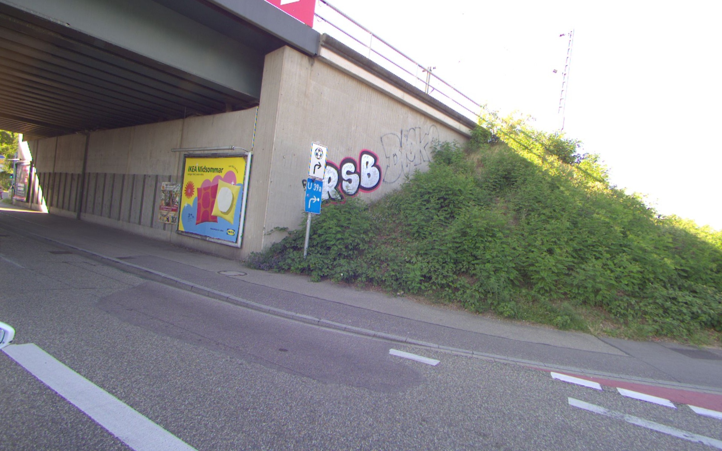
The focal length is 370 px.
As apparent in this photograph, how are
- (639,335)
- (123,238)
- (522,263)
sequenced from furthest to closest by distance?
(123,238)
(522,263)
(639,335)

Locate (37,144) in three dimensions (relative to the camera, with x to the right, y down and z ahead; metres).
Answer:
(-22.12, -5.93, 25.22)

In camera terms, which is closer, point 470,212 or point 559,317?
point 559,317

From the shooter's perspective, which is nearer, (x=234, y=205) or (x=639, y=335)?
(x=639, y=335)

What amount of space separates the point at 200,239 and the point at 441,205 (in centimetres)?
797

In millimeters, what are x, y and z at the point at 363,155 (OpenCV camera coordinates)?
(19, -2689, 12943)

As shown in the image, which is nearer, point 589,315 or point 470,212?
point 589,315

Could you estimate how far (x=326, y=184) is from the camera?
1191cm

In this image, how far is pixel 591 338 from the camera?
7.08 m

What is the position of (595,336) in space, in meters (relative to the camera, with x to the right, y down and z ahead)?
(4.53, 1.88, 7.22)

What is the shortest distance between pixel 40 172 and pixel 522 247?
29.8 meters

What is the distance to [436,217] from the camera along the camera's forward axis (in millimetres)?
9844

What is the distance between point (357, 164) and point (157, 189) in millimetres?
8063

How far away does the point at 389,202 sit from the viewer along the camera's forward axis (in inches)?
508

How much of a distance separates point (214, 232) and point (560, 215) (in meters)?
10.1

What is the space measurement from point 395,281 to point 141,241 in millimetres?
10103

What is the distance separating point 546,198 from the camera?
10599 mm

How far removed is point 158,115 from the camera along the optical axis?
15561 mm

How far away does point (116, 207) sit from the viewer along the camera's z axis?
1678 cm

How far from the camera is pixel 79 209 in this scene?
19418 millimetres

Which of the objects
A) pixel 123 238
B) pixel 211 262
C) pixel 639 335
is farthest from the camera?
pixel 123 238

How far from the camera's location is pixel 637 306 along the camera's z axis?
7.96 m

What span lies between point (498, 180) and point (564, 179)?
1922mm
